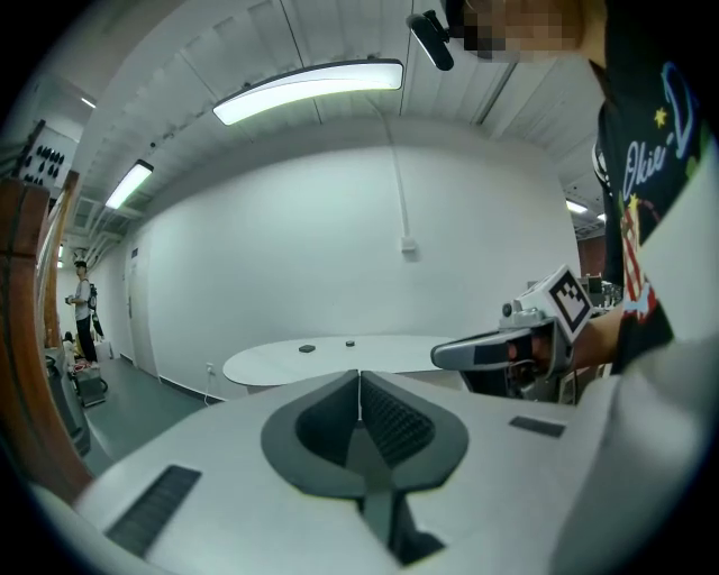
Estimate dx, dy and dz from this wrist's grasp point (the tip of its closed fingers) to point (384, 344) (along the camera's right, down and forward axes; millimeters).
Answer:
(137, 260, 801)

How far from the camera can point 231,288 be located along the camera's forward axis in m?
1.208

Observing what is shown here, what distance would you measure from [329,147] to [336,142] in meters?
0.081

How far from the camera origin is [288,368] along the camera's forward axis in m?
0.635

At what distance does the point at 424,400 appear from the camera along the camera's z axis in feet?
0.224

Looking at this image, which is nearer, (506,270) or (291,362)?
(291,362)

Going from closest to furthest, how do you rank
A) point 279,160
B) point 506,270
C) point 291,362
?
point 291,362 < point 506,270 < point 279,160

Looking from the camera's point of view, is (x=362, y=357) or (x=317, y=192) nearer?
(x=362, y=357)

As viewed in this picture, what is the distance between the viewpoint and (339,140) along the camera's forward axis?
1.159 metres

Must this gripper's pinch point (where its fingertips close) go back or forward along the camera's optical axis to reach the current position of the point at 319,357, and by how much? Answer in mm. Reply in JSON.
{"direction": "forward", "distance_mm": 649}

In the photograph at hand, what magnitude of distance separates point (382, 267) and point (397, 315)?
32.6 centimetres

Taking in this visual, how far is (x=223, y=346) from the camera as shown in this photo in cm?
121.1

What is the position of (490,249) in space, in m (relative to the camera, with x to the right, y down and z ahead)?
(0.965, -0.280, 1.048)

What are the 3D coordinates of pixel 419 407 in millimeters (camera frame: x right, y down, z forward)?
(27, 53, 64)

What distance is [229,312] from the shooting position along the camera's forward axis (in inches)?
47.50

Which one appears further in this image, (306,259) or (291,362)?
(306,259)

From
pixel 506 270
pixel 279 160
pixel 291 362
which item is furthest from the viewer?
pixel 279 160

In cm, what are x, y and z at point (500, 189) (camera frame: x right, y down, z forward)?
(117.3, -82.0, 104.3)

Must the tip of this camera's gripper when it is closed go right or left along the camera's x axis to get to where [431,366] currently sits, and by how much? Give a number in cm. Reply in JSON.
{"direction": "right", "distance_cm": 27.2}

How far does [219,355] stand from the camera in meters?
1.214

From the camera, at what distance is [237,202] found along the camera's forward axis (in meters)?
1.224

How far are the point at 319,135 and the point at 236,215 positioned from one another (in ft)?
3.319

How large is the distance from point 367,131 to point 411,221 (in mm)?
921

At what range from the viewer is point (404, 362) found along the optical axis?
653 mm

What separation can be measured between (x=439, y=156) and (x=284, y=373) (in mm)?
1759

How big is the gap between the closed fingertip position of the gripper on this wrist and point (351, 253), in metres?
1.058

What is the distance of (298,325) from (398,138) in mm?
1684
